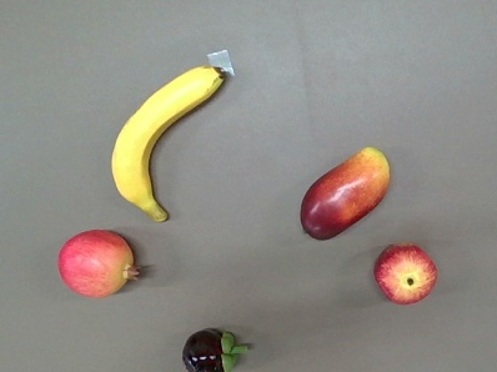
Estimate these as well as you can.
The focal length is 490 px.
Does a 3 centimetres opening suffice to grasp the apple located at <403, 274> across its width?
no

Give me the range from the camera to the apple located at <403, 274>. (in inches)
I'd estimate 21.1 inches.

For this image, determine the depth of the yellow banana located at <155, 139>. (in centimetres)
Roughly 54.1 centimetres.

